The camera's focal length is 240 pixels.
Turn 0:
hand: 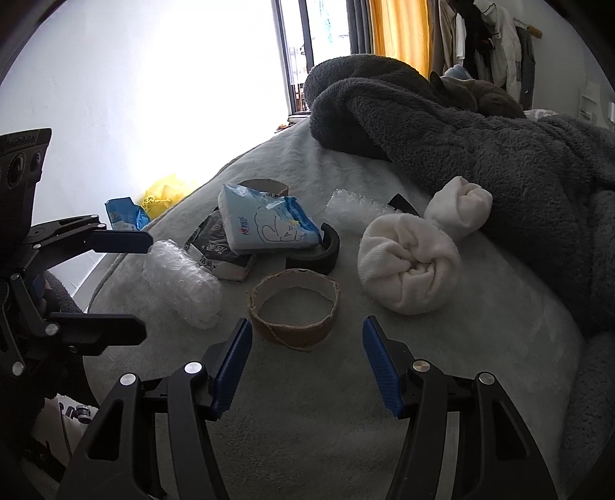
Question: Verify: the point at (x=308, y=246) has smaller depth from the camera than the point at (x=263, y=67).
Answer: yes

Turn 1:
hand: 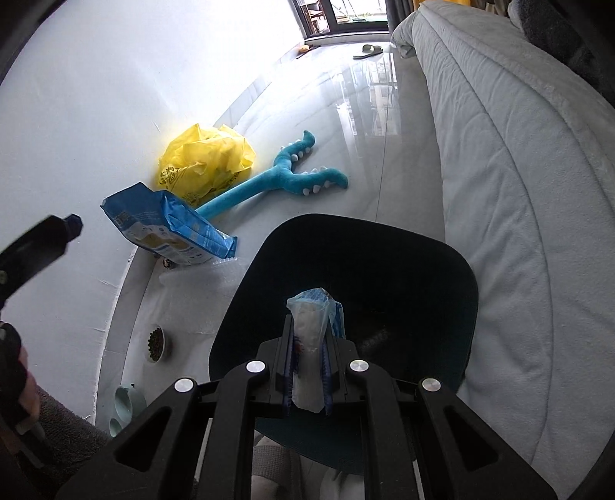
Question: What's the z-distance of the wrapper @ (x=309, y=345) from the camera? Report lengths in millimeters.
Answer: 98 mm

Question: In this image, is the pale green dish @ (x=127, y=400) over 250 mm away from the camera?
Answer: yes

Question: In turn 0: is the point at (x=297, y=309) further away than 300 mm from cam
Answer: no

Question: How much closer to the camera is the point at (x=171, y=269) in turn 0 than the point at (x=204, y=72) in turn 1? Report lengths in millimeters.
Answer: 576 mm

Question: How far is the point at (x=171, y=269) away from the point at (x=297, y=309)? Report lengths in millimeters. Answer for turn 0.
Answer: 82 mm

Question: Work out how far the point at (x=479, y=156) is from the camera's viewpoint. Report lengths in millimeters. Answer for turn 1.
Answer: 158 mm

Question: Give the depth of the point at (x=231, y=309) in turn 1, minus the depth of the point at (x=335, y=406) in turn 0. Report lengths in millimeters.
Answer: 124 mm

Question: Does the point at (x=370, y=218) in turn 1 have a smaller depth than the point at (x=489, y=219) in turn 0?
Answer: no

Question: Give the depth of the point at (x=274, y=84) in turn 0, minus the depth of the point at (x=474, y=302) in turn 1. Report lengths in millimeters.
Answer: 1580 mm

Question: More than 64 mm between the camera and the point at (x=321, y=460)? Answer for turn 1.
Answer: yes

